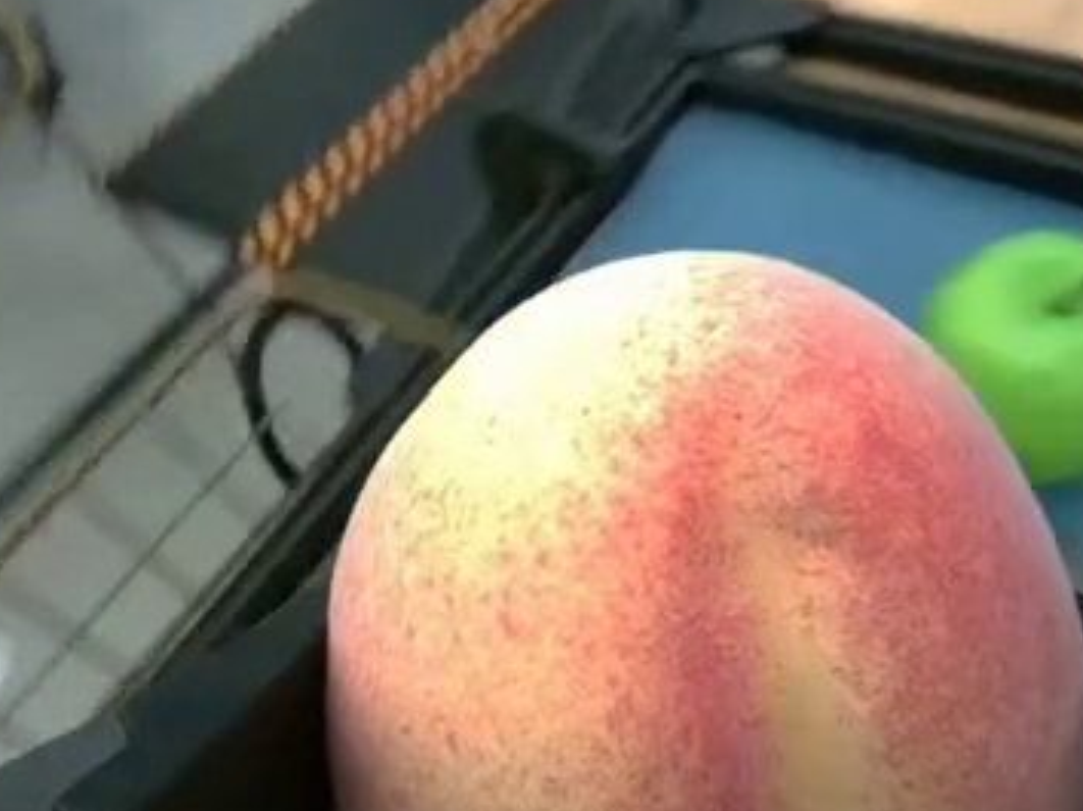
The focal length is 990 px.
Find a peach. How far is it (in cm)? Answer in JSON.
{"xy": [717, 638], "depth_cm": 7.5}
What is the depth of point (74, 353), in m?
1.652
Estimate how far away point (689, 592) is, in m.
0.075
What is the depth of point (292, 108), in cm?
186.4
